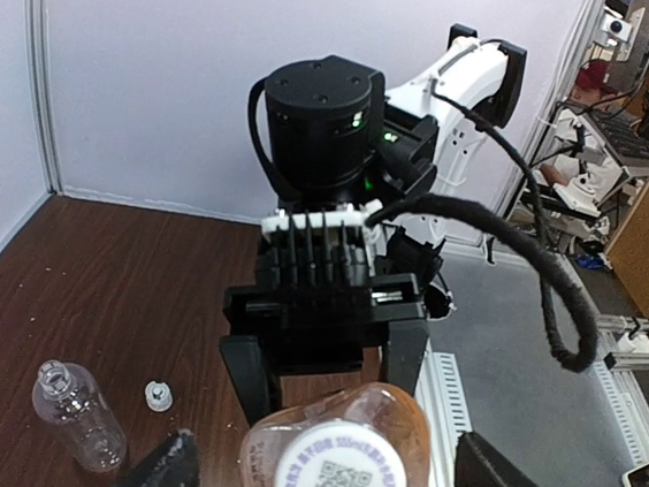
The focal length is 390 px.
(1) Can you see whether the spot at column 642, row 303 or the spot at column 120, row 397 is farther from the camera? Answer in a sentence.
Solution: The farther one is the spot at column 642, row 303.
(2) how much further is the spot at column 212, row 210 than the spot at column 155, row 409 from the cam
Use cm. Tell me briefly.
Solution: Approximately 37.3 centimetres.
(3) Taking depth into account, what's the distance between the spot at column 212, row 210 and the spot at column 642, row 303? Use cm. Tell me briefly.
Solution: ~275.5 centimetres
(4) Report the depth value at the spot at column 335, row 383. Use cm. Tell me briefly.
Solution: 51.8 centimetres, roughly.
